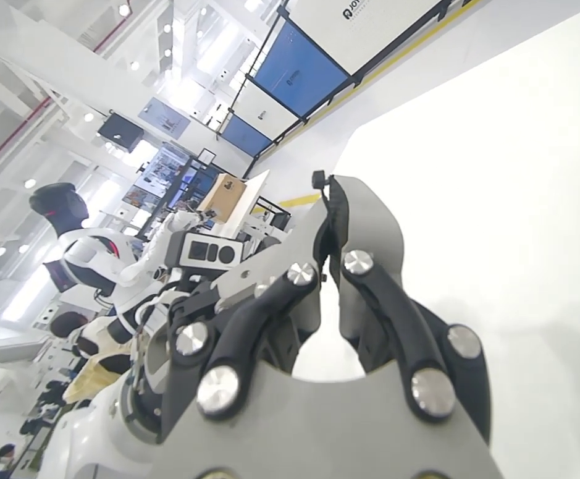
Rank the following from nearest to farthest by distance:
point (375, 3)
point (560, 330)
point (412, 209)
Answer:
1. point (560, 330)
2. point (412, 209)
3. point (375, 3)

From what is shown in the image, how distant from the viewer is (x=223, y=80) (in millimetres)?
5062

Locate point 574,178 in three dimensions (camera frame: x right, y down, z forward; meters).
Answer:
(0.248, -0.051, 0.189)

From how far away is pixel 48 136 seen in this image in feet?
14.976

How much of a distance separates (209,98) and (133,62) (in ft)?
3.814

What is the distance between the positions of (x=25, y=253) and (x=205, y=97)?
3.507 metres

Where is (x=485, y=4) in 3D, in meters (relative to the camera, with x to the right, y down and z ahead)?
(1.360, -1.660, 1.471)

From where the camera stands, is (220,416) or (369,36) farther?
(369,36)

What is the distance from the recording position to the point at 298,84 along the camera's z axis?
3.402 metres

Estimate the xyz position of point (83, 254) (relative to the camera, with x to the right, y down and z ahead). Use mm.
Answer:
(-785, 35, 1313)

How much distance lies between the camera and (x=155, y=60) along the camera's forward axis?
4850 mm

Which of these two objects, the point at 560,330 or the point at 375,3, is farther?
the point at 375,3

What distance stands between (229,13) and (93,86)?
7.938 feet

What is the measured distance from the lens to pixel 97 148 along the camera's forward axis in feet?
15.416

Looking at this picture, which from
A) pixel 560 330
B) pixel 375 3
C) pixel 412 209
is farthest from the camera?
pixel 375 3

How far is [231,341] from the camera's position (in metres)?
0.076

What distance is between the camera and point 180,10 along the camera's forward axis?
4.393 m

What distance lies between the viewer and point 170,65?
16.599 feet

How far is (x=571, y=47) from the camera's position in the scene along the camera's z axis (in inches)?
8.85

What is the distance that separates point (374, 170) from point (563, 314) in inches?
15.33

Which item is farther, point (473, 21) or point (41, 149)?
point (41, 149)

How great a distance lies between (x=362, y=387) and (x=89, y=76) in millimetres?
4733

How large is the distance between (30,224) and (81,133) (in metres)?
1.513
